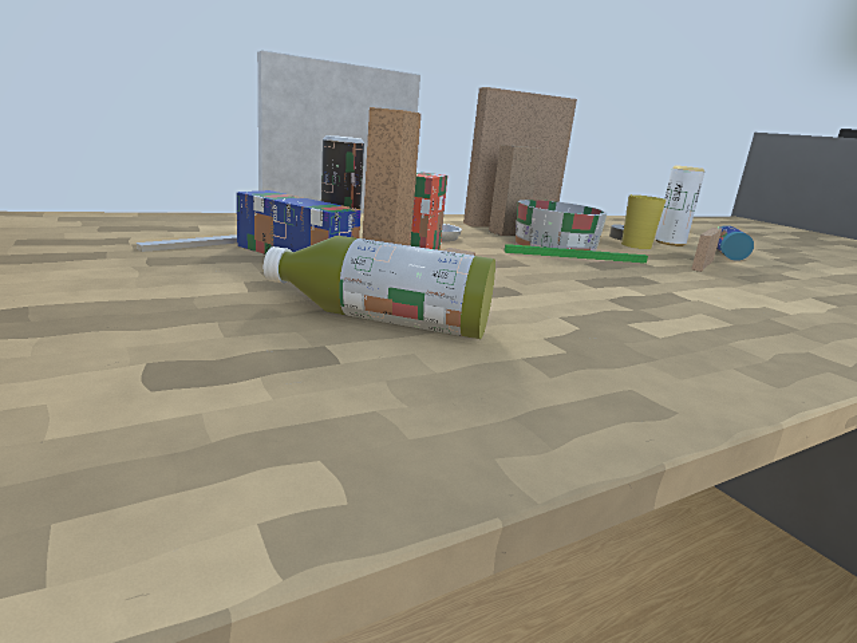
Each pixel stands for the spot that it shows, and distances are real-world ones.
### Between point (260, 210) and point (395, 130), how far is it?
approx. 18.0 centimeters

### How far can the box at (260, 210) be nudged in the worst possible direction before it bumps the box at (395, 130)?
approx. 0.9 centimeters

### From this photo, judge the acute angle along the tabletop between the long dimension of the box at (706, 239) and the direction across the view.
approx. 55°

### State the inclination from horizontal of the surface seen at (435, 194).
approx. 90°

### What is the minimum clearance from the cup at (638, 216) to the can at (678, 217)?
approx. 4.7 centimeters

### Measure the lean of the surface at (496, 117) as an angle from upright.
approx. 0°

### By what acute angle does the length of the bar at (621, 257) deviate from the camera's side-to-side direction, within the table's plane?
approx. 5°

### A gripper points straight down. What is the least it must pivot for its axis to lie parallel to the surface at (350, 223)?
approx. 0°

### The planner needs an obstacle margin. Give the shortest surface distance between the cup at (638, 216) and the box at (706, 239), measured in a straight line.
approx. 7.9 centimeters

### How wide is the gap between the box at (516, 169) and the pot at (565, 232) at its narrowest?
approx. 0.8 centimeters

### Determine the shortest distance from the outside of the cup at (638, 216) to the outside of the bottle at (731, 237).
approx. 10.4 centimeters

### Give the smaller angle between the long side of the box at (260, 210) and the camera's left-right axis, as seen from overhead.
approx. 34°

